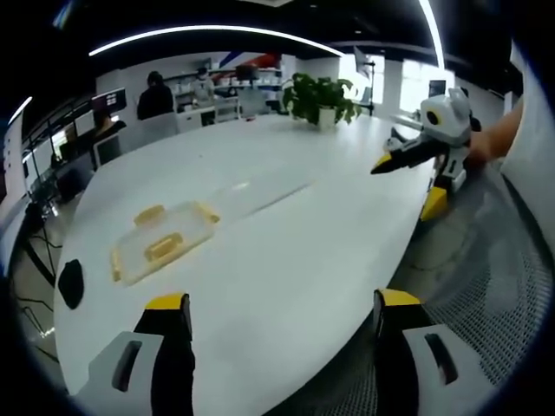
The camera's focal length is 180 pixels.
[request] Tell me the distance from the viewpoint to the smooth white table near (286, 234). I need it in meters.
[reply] 0.263 m
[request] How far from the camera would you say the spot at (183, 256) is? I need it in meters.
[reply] 0.222 m
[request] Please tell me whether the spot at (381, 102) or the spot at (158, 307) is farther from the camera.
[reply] the spot at (381, 102)
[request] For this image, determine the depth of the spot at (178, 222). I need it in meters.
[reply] 0.277 m
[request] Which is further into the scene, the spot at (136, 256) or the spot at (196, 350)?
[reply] the spot at (136, 256)
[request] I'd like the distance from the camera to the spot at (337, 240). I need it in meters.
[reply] 0.251 m
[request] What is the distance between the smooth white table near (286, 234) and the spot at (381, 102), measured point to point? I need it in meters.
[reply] 5.872 m
